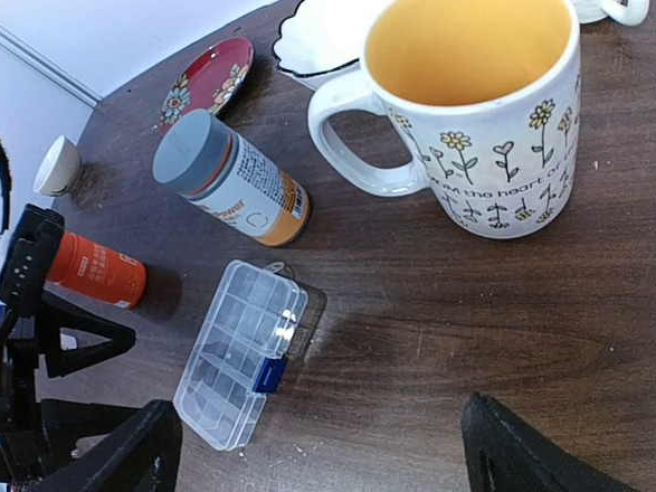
> If grasping right here misses the orange bottle at (x=87, y=267), should the retry be further to the left or right in the camera view? Answer in JSON.
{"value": "left"}
> Which border of the image, left or right, is farther from the orange bottle at (x=87, y=267)? Answer in JSON.
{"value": "right"}
